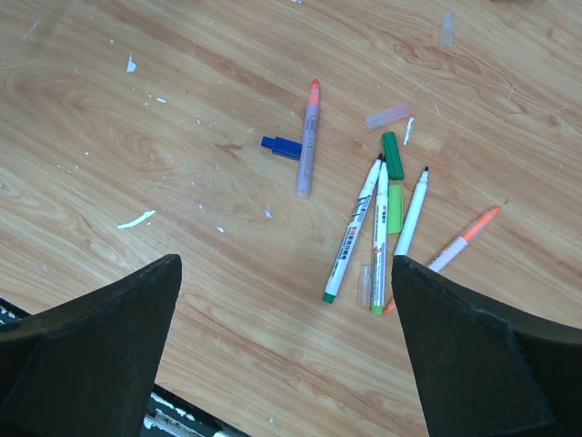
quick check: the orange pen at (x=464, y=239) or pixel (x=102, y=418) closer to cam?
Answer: pixel (x=102, y=418)
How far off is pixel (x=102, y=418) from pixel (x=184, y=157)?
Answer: approx. 9.6 inches
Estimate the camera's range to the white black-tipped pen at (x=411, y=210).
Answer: approx. 11.9 inches
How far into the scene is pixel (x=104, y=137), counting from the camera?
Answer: approx. 12.0 inches
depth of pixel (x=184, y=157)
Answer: approx. 12.0 inches
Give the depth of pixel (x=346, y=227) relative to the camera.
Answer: approx. 12.1 inches
